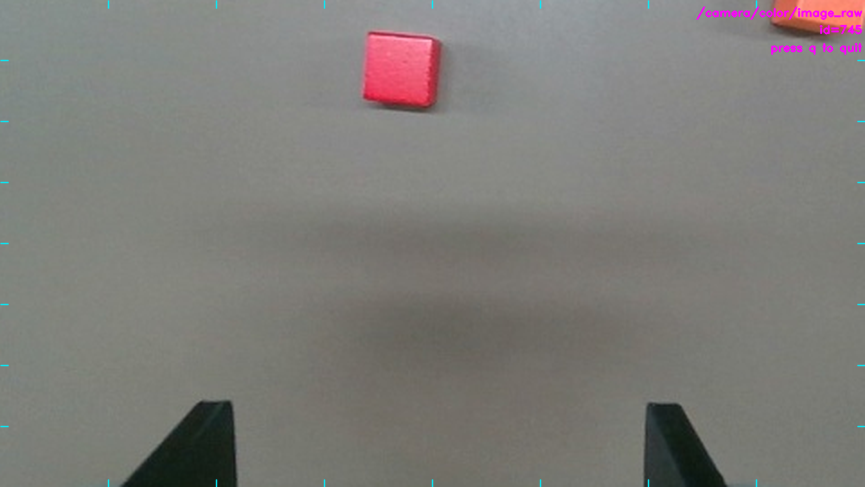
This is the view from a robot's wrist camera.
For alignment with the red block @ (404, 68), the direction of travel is left.
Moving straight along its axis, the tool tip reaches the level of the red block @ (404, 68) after 34.7 cm.
